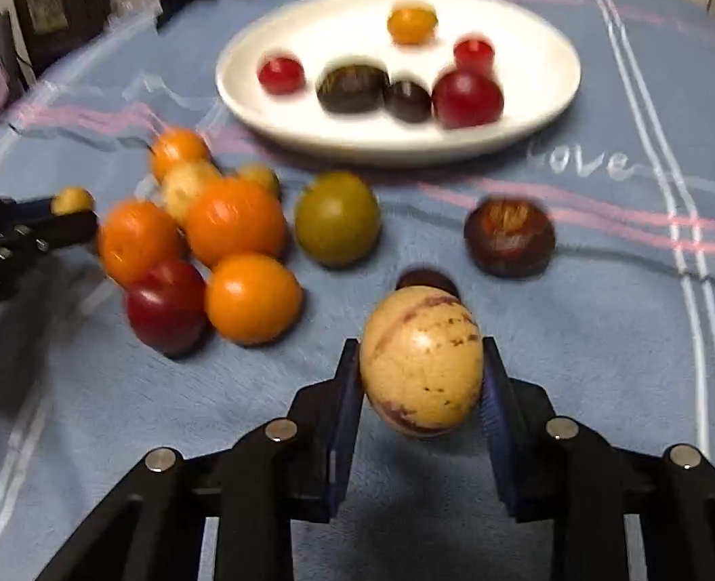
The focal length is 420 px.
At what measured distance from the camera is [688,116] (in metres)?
0.209

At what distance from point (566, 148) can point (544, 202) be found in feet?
0.169

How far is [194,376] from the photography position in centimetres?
16.8

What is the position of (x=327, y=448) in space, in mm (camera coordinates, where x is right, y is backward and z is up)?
(-7, -81, -32)

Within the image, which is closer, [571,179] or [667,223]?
[667,223]

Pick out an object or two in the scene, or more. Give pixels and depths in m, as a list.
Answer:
- plate [530,32]: 0.261 m
- green-brown round fruit [337,217]: 0.169 m
- dark mangosteen [507,235]: 0.164 m

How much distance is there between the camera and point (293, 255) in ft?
0.641

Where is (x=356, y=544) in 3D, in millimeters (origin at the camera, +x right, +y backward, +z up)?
(-4, -124, -87)

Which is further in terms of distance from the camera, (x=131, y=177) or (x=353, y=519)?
(x=131, y=177)

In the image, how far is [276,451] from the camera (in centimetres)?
7.7

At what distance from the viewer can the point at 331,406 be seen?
0.092 m

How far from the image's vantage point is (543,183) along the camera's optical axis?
0.654 ft

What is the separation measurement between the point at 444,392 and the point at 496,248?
0.284ft

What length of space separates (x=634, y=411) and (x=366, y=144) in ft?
0.537

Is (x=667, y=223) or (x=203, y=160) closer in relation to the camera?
(x=667, y=223)

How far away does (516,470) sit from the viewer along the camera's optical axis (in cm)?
7.0

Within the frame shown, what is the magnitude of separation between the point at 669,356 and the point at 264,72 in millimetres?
284

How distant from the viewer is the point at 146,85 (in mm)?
297
